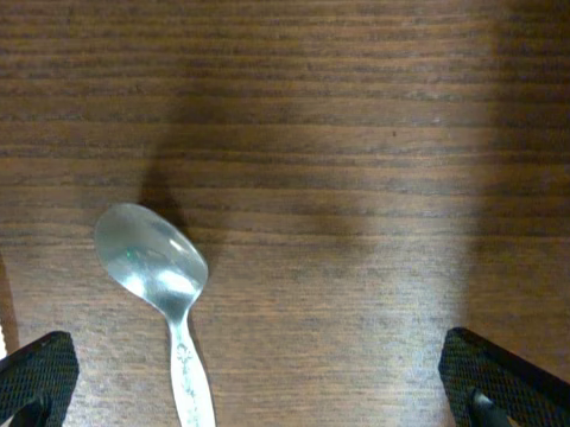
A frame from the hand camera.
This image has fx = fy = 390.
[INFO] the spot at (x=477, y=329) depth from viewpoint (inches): 5.0
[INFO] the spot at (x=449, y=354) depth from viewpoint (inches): 3.8
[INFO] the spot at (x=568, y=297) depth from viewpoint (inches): 4.9
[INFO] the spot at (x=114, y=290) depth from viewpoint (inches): 4.6
